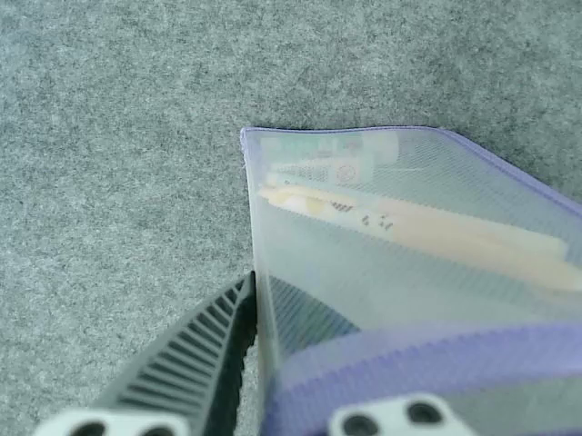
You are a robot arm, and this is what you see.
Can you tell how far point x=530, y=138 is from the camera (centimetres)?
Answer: 26.3
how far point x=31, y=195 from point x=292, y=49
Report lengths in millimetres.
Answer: 195
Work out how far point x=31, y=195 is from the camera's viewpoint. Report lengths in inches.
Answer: 10.6
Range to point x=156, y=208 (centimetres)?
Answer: 26.8
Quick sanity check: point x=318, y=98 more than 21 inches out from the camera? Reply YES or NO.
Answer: NO
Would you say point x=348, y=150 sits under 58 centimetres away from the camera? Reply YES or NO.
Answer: YES
